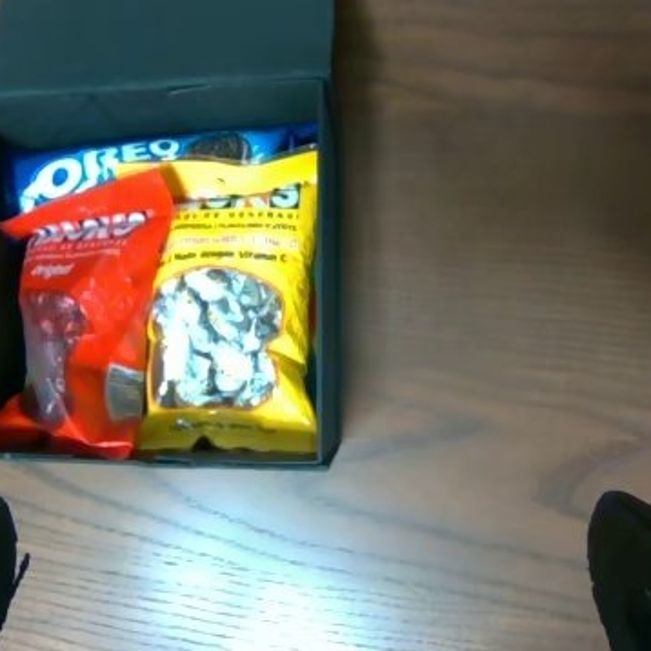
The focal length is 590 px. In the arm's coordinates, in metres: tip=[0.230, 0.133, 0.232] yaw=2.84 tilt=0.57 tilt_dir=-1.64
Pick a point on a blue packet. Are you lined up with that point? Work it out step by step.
Blue packet: pixel (57, 173)
Spot straight below the gripper: (357, 440)
Gap right in the image ≈ -0.163 m
Gap up in the image ≈ 0.148 m
Image right, in the arm's axes = (cos(yaw), sin(yaw)) = (cos(2.84), sin(2.84)) = (-0.955, 0.297)
Image up, in the arm's axes = (-sin(yaw), cos(yaw)) = (-0.297, -0.955)
Move = gap right * image right + gap up * image up = -0.163 * (-0.955, 0.297) + 0.148 * (-0.297, -0.955) = (0.112, -0.190) m
New position = tip + move = (0.230, 0.133) + (0.112, -0.190) = (0.342, -0.057) m
Length of the move = sqrt(0.112^2 + (-0.190)^2) = 0.221 m
Lined up (within 0.02 m)? 0.221 >= 0.02, so no
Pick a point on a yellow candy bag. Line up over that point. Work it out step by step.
Yellow candy bag: pixel (231, 297)
Spot straight below the gripper: (357, 440)
Gap right in the image ≈ -0.060 m
Gap up in the image ≈ 0.074 m
Image right, in the arm's axes = (cos(yaw), sin(yaw)) = (cos(2.84), sin(2.84)) = (-0.955, 0.297)
Image up, in the arm's axes = (-sin(yaw), cos(yaw)) = (-0.297, -0.955)
Move = gap right * image right + gap up * image up = -0.060 * (-0.955, 0.297) + 0.074 * (-0.297, -0.955) = (0.035, -0.088) m
New position = tip + move = (0.230, 0.133) + (0.035, -0.088) = (0.265, 0.045) m
Length of the move = sqrt(0.035^2 + (-0.088)^2) = 0.095 m
Lined up before the move (within 0.02 m)? 0.095 >= 0.02, so no
